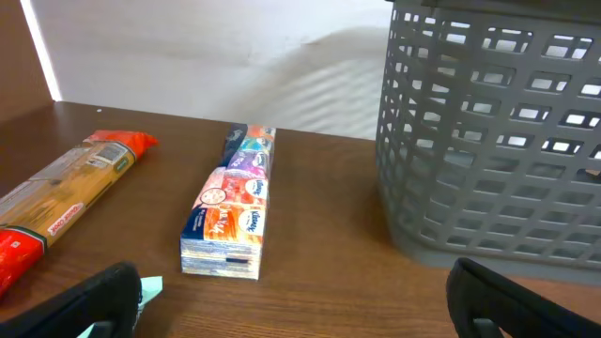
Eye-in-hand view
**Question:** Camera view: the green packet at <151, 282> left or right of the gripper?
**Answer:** Left

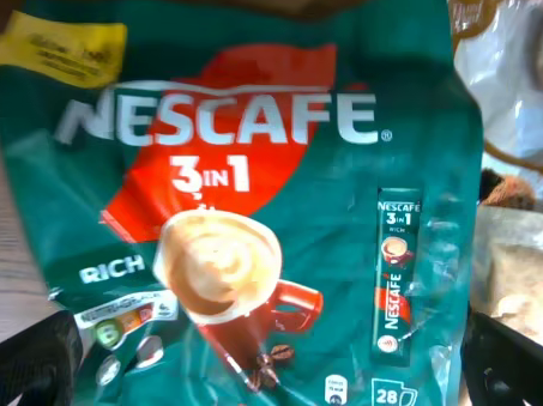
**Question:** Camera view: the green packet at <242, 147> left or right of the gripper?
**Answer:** Left

